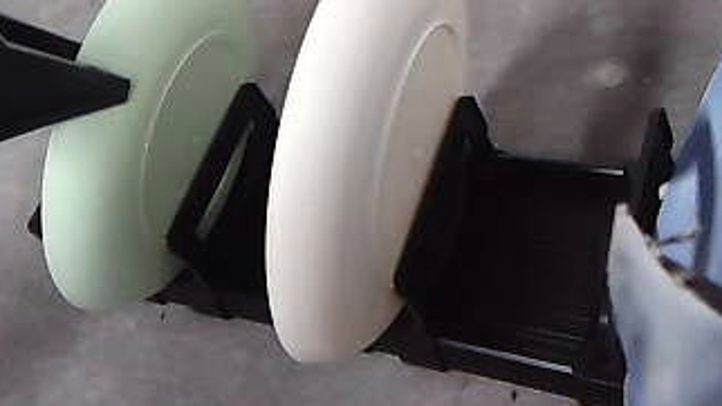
Query: To shove the rack at (512, 252) toward the middle of the image, which side of it do you press on, right or left?
Result: right
Query: If the rack at (512, 252) is the target, which direction of camera turn would worsen the aim, right or left?
Result: left
Query: If this image were displayed mirrored, would the green plate at (142, 131) show up on the right or left half?
Result: right
